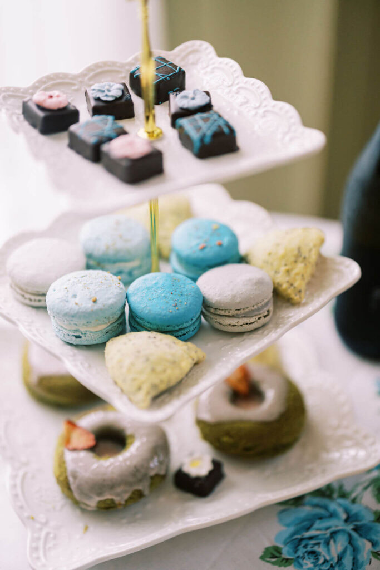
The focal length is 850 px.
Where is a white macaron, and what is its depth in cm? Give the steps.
Pixel: (41, 267)
Edge pixels: (11, 288), (74, 244)
Apparent size = sqrt((74 - 11)^2 + (288 - 244)^2) = 77 px
Actual size ≈ 4.7 cm
Distance from the camera = focal length * actual size / apparent size = 850 * 4.7 / 77 = 51.9 cm
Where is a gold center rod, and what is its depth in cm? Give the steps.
Pixel: (154, 234)
Edge pixels: (154, 198), (155, 270)
Apparent size = sqrt((155 - 154)^2 + (270 - 198)^2) = 72 px
Actual size ≈ 4.5 cm
Distance from the camera = focal length * actual size / apparent size = 850 * 4.5 / 72 = 53.1 cm
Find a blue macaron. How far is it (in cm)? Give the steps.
Pixel: (87, 307)
Edge pixels: (47, 307), (124, 306)
Apparent size = sqrt((124 - 47)^2 + (307 - 306)^2) = 77 px
Actual size ≈ 4.4 cm
Distance from the camera = focal length * actual size / apparent size = 850 * 4.4 / 77 = 48.6 cm
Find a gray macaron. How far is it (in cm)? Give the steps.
Pixel: (236, 298)
Edge pixels: (196, 284), (272, 305)
Apparent size = sqrt((272 - 196)^2 + (305 - 284)^2) = 79 px
Actual size ≈ 4.6 cm
Distance from the camera = focal length * actual size / apparent size = 850 * 4.6 / 79 = 49.5 cm
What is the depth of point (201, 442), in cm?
60.1
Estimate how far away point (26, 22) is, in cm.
71.1
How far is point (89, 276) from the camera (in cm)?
49.5
